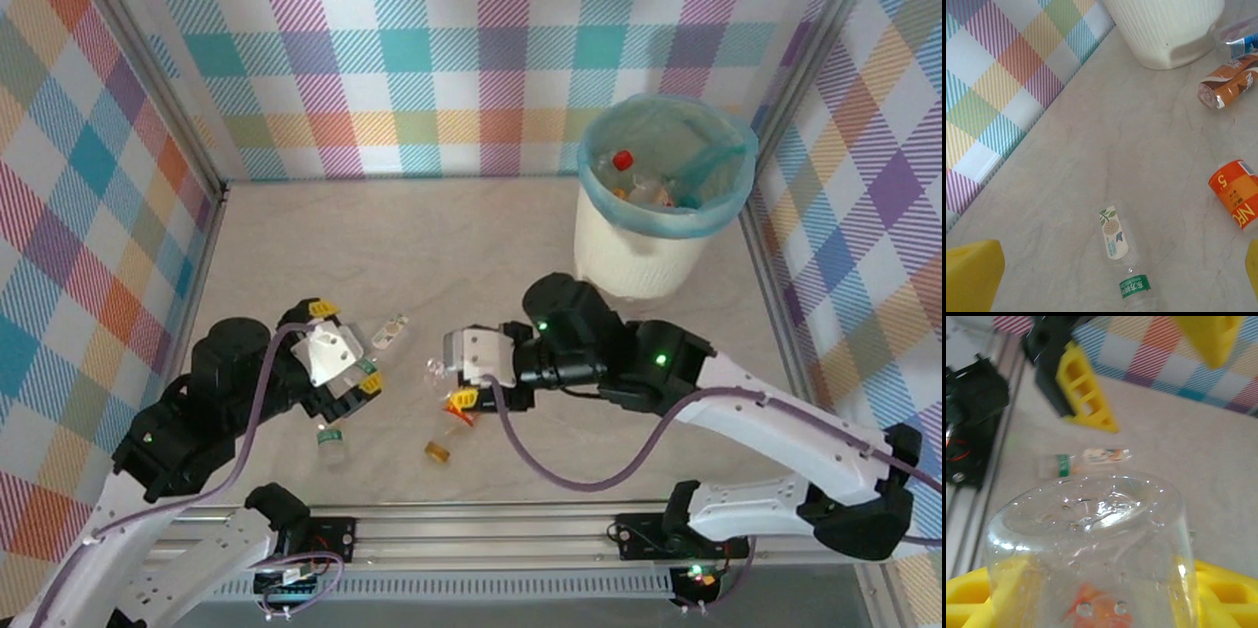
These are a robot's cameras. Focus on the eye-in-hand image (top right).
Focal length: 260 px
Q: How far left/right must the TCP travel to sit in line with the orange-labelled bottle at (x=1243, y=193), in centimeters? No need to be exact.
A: 15 cm right
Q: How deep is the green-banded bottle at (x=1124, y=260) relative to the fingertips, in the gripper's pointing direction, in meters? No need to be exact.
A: 0.17 m
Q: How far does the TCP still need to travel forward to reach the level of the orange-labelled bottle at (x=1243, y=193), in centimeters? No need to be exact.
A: 19 cm
